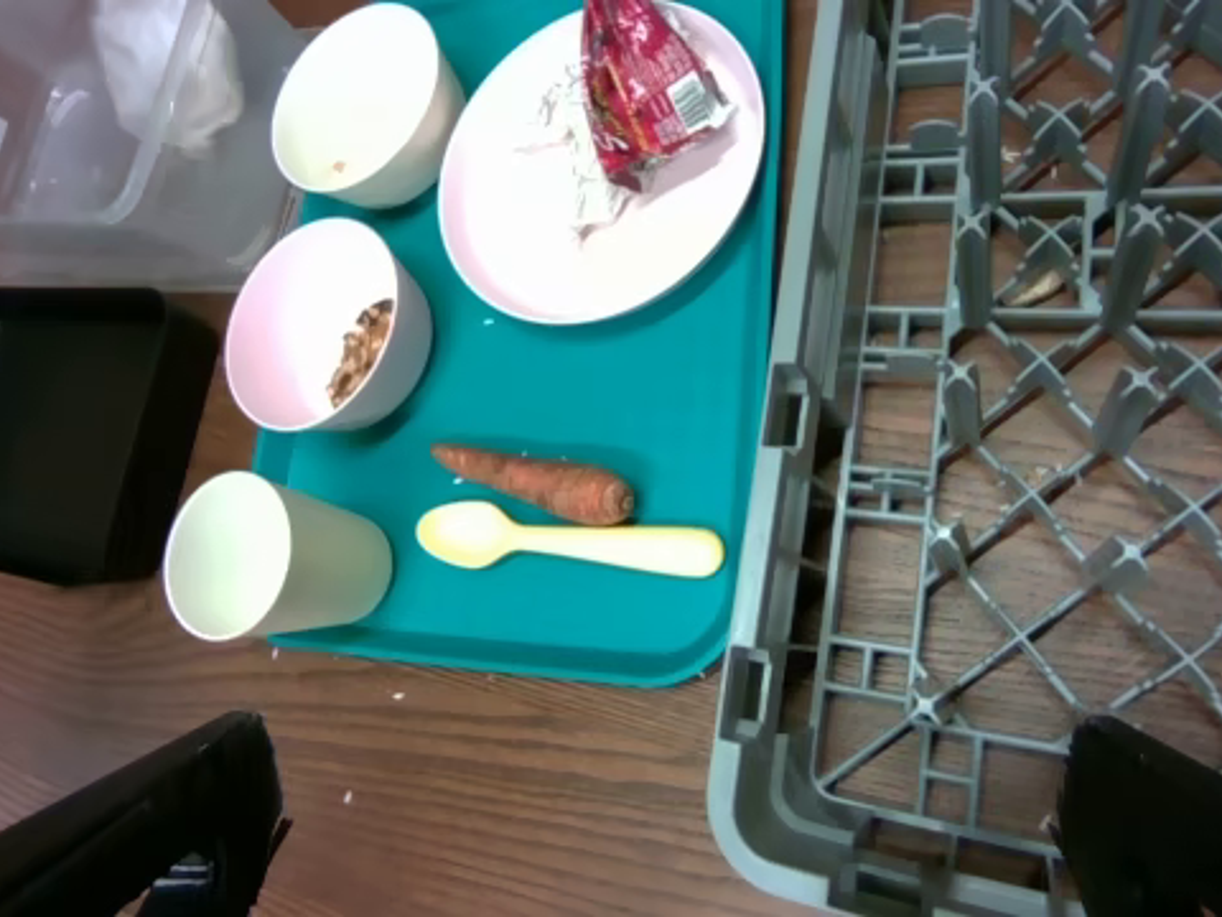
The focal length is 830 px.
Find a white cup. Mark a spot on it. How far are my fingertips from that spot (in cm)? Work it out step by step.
Where the fingertips would meet: pixel (665, 757), depth ≈ 9.5 cm
White cup: pixel (276, 559), depth ≈ 36.8 cm
Forward = object depth - fingertip depth = 36.8 - 9.5 = 27.3 cm
Right of the fingertips ≈ -17.5 cm
Down from the fingertips ≈ 1.2 cm
Total distance = √(forward² + right² + down²) = √(27.3² + (-17.5)² + 1.2²) = 32.4 cm
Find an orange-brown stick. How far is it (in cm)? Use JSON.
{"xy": [576, 492], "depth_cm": 38.3}
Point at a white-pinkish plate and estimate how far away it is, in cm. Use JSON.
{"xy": [553, 278], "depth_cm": 44.0}
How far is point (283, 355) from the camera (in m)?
0.467
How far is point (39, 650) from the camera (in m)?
0.535
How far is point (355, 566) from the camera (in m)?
0.411
